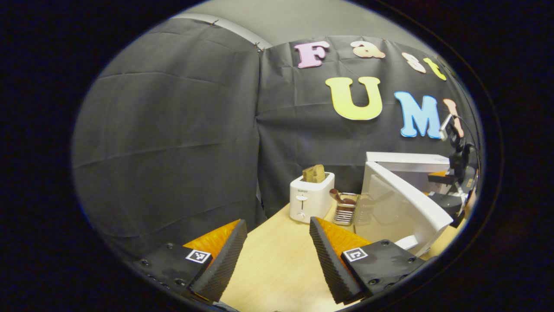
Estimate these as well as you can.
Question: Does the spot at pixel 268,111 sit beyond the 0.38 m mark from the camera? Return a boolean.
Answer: true

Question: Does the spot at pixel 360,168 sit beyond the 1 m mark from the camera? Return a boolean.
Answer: false

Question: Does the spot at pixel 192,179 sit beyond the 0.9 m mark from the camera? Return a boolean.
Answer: false

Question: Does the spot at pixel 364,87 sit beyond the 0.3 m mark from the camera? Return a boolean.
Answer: true

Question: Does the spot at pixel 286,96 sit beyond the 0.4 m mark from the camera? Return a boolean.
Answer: true

